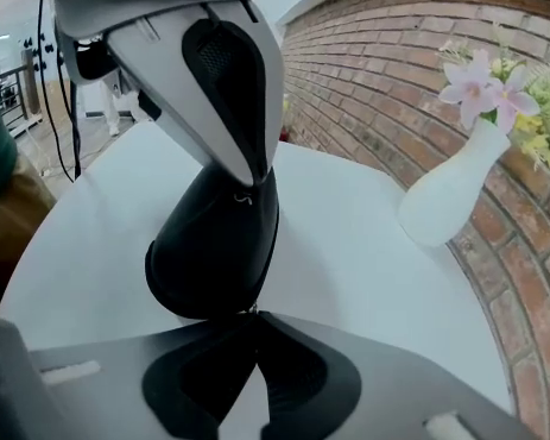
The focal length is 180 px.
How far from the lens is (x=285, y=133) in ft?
4.00

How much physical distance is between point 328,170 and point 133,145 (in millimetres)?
321

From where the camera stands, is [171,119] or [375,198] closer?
[171,119]

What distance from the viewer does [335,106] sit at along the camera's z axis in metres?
0.72

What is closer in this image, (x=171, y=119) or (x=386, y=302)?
(x=171, y=119)

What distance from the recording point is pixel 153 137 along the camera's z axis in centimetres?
23.1

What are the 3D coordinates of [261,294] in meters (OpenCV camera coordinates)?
(-0.009, 0.055, 0.126)

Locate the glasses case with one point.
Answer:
(213, 249)

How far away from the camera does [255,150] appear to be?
10.1 cm

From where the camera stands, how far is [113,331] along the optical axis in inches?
2.85

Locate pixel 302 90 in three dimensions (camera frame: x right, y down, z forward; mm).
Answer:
(193, -860, 1061)

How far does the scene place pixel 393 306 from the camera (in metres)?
0.15

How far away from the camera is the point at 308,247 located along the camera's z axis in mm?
173

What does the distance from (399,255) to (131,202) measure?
0.32 m

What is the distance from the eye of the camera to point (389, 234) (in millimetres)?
237

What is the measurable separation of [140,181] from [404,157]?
1.826 feet

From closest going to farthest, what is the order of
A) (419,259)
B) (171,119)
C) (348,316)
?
(171,119) < (348,316) < (419,259)

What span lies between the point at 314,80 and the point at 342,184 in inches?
38.64
